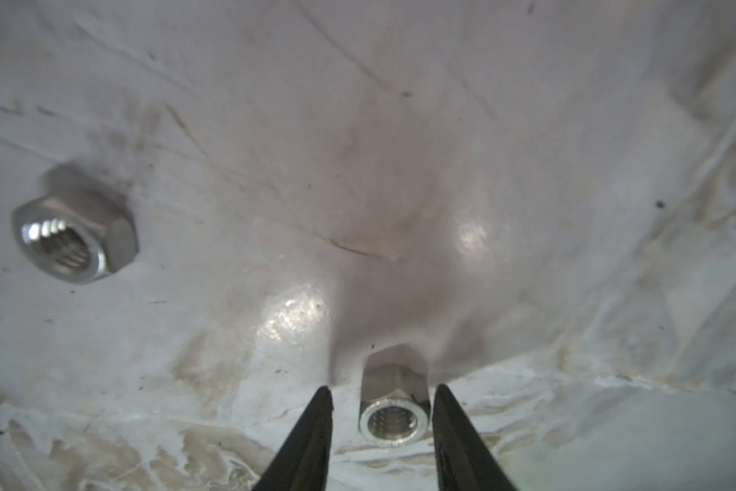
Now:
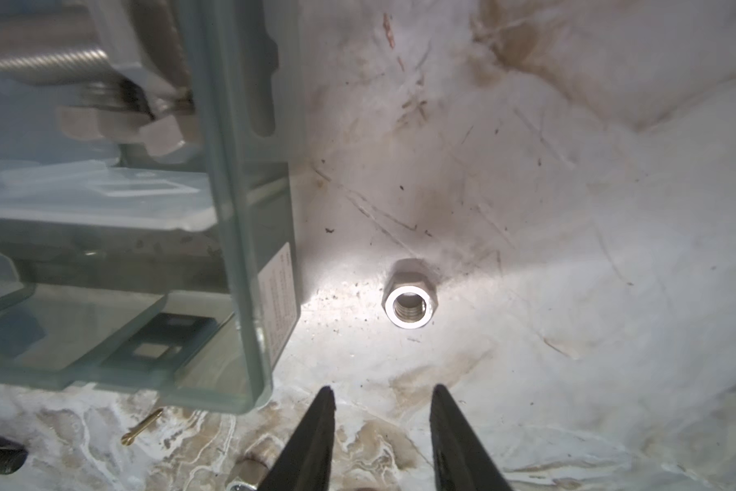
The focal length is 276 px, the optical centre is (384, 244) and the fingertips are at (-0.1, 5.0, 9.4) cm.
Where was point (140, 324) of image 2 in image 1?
out of view
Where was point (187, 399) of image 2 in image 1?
out of view
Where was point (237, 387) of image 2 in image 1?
out of view
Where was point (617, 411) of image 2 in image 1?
[497, 322]
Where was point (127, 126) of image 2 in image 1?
out of view
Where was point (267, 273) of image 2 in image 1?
out of view
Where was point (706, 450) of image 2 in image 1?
[648, 342]
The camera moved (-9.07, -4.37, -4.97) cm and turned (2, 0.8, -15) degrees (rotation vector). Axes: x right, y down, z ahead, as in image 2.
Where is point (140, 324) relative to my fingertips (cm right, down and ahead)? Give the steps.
Same point in image 1: out of view, so can't triangulate
Estimated depth ≈ 11.8 cm
Right of the camera ≈ -10.4 cm
Down from the camera ≈ 3.2 cm
From the fingertips = (right, down, depth) − fingertips = (-10.4, 3.2, 11.8) − (-0.1, 5.0, 9.4) = (-10.3, -1.8, 2.4) cm
Between the fingers? no
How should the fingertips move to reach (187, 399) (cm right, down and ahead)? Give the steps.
Same point in image 1: out of view, so can't triangulate
Estimated depth ≈ 9.4 cm
Right of the camera ≈ -6.7 cm
Down from the camera ≈ 4.9 cm
From the fingertips = (right, down, depth) − fingertips = (-6.7, 4.9, 9.4) − (-0.1, 5.0, 9.4) = (-6.6, -0.1, 0.0) cm
Between the fingers? no
